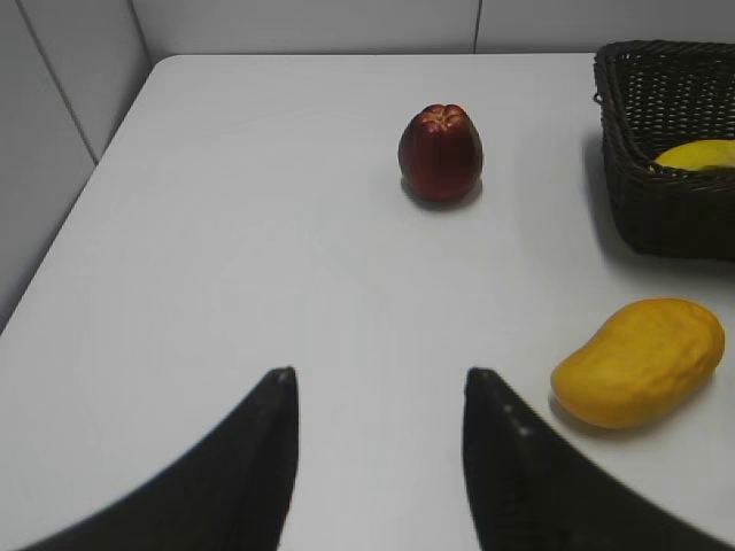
The basket at (667, 218) has a depth from the camera of 17.1in.
Point (643, 29) has a depth from the camera of 27.9in.
Point (524, 133) has a depth from the camera of 23.7in.
Point (484, 309) has a depth from the camera of 17.3in.
